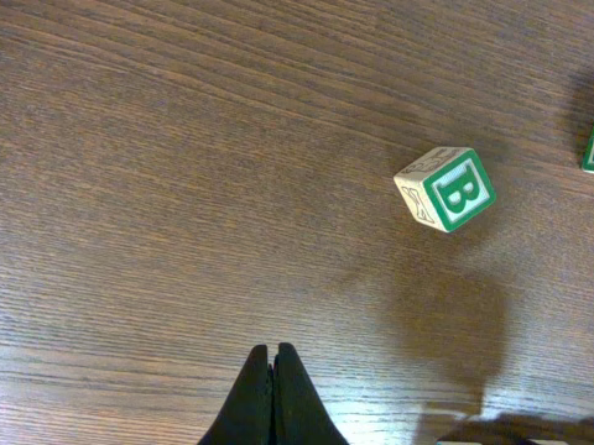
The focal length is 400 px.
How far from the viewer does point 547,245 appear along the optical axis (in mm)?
244

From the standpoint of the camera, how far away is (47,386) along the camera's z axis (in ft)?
0.660

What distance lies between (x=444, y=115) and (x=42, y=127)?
0.656 ft

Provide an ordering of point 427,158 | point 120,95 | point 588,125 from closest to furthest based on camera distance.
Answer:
point 120,95, point 427,158, point 588,125

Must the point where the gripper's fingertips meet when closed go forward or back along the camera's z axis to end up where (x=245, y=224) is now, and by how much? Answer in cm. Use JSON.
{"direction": "forward", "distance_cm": 11.1}

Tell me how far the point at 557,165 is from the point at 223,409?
0.242 m

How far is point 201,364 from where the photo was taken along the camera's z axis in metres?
0.215

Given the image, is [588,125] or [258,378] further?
[588,125]

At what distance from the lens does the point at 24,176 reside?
0.595 ft

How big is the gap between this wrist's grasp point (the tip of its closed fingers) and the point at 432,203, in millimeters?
125

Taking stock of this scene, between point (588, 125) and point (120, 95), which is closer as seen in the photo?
point (120, 95)

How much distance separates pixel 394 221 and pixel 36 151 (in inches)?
7.17

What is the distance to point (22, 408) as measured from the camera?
201 mm

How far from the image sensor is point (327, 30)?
197mm

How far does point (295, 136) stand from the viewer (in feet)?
0.666

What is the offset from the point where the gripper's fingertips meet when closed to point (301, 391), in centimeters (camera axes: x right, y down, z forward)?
(0.6, -0.4, -2.4)

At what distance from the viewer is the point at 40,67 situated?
6.88 inches

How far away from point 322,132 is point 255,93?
0.039m

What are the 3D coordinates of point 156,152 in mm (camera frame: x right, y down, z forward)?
(-68, -34, 191)

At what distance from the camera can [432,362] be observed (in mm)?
244

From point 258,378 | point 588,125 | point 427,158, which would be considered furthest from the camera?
point 588,125

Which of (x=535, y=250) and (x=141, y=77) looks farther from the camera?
(x=535, y=250)

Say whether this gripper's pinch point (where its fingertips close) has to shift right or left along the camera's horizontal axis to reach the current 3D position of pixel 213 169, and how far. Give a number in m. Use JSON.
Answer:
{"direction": "left", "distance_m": 0.036}

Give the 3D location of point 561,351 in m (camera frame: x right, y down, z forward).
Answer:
(0.167, 0.082, 0.261)

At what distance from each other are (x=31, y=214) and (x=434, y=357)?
0.233 m

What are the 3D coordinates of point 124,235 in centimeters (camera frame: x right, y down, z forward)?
(-8.6, 0.6, 19.5)

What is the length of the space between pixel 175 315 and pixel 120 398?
0.182 ft
